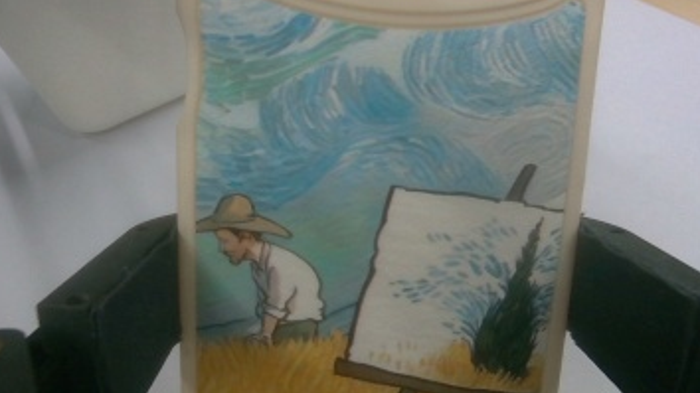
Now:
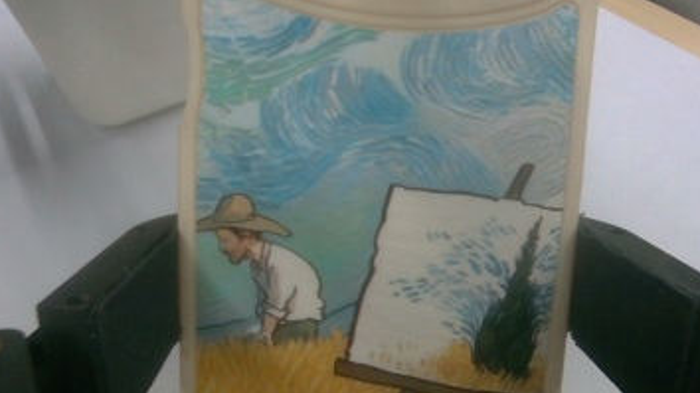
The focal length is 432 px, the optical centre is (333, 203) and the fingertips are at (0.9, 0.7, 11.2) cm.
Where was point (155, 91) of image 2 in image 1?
[136, 95]
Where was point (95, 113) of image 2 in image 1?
[78, 119]
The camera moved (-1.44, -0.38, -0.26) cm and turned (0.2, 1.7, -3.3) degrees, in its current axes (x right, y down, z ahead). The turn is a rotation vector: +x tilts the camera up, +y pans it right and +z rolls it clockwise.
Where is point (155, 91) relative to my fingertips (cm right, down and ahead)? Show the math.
Match in image 1: (136, 95)
Lens distortion: small
Without the rotation = (136, 95) rotated by (-0.2, -1.7, 3.3) degrees = (127, 83)
Parallax in x = 127 - 155 = -28 px
Pixels from centre = 127 - 333 = -206 px
Depth = (focal length × move right - pixels from centre × move ahead) / parallax = (432 × (-1.44) - (-206) × (-0.26)) / (-28) = (-622.08 - 53.56) / (-28) = -675.64 / (-28) = 24.1 cm
Right of the camera = (x - centre x) × depth / focal length = (155 - 333) × 24.1 / 432 = -9.9 cm
Down from the camera = (y - centre y) × depth / focal length = (91 - 203) × 24.1 / 432 = -6.2 cm
Offset = (right, down, depth) - fingertips = (-9.9, -6.2, 24.1) - (0.9, 0.7, 11.2) = (-10.8, -6.9, 12.9) cm
Between the fingers? no
